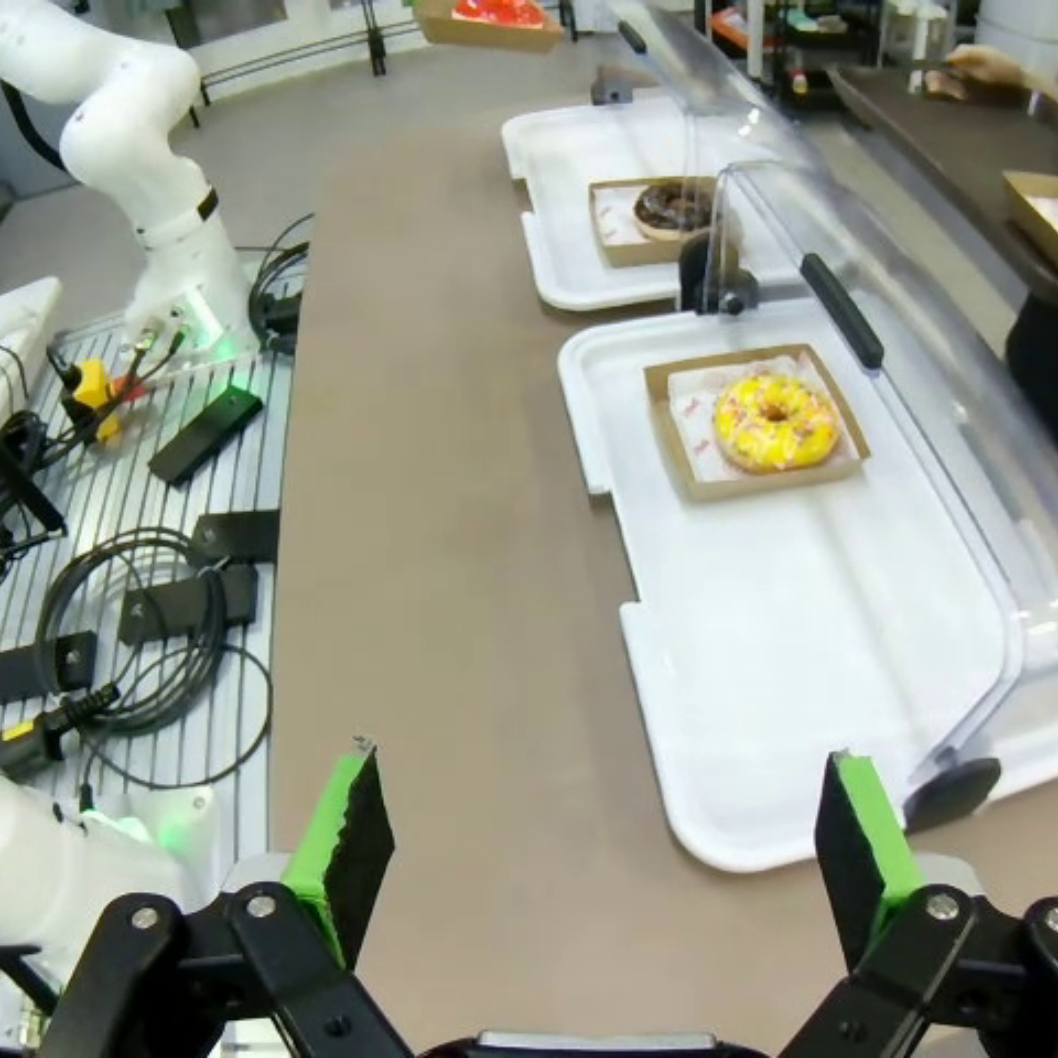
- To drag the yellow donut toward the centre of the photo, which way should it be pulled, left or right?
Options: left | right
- left
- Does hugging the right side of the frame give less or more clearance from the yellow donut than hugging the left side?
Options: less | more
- less
